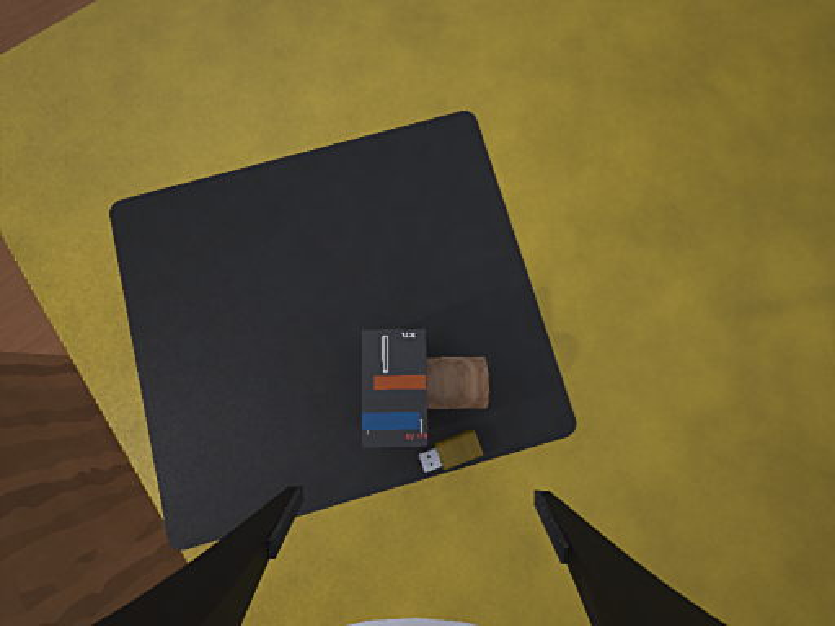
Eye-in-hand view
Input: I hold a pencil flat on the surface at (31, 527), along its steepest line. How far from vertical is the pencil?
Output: 0°
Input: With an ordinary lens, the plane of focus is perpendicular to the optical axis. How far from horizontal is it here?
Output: 9°
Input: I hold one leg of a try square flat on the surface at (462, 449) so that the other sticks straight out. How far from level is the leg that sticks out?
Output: 90°
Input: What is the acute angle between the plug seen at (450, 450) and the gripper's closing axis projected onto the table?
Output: 21°
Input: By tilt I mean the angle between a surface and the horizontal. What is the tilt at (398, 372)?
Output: 0°
